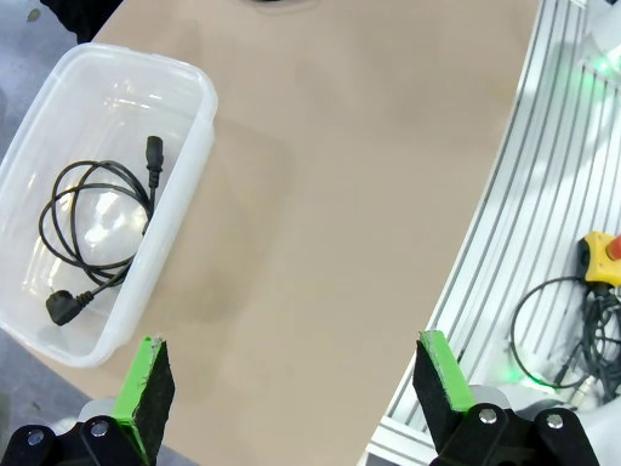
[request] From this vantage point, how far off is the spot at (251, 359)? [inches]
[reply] around 19.0 in
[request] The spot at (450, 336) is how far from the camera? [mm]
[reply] around 642 mm
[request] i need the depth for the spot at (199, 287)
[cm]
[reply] around 49.8 cm
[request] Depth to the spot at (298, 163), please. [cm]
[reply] around 53.1 cm
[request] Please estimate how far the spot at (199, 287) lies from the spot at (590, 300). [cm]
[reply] around 61.3 cm
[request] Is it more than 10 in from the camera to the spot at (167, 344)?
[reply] yes
